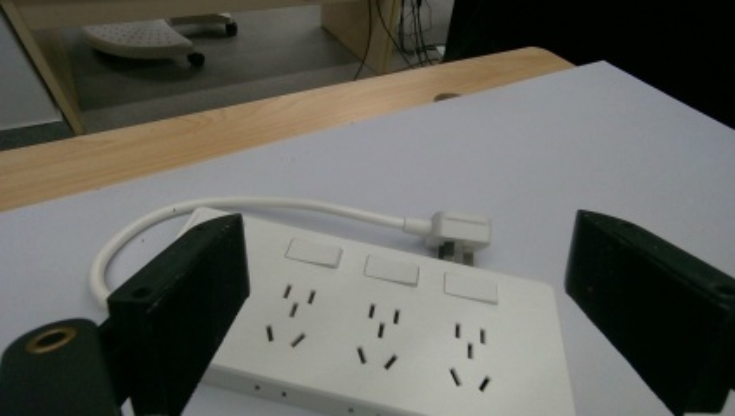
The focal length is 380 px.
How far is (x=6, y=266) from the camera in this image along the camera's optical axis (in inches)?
8.31

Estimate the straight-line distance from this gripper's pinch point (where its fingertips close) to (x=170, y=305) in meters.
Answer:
0.066

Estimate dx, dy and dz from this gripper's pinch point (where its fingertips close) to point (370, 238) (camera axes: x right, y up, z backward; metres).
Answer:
(-0.008, -0.013, -0.141)

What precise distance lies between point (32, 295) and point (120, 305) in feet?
0.665

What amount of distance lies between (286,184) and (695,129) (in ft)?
1.453

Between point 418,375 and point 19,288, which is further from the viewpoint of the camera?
point 19,288

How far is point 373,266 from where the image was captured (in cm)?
20.8

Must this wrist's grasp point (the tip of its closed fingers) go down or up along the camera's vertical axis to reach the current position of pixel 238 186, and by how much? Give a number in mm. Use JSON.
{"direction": "up", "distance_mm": 23}

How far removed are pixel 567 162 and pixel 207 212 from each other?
304mm

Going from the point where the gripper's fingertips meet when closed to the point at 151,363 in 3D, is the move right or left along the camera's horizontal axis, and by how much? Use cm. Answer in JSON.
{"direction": "left", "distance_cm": 4.6}

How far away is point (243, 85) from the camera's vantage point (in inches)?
61.90

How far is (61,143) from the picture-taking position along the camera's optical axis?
0.313 meters

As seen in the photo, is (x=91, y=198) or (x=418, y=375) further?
(x=91, y=198)

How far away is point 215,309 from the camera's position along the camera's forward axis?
0.081 metres

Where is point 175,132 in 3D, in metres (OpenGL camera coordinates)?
(-0.174, 0.069, -0.339)

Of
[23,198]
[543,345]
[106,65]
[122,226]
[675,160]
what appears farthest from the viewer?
[106,65]

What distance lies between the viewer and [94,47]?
152.5 centimetres

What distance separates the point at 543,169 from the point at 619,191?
0.065 meters

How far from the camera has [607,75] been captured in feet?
1.562

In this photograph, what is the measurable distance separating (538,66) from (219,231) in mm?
553

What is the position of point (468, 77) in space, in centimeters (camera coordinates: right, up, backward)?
(12.7, 16.6, -47.4)

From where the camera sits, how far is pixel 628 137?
380 mm

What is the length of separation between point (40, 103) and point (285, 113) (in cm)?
119.3

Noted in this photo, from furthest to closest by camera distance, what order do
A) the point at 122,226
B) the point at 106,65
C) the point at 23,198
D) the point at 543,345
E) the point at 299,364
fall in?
the point at 106,65, the point at 23,198, the point at 122,226, the point at 543,345, the point at 299,364

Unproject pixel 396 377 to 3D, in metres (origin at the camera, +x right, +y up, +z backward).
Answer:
(0.013, -0.076, -0.169)

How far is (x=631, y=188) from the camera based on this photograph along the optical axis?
0.324m

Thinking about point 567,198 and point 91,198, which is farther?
point 567,198
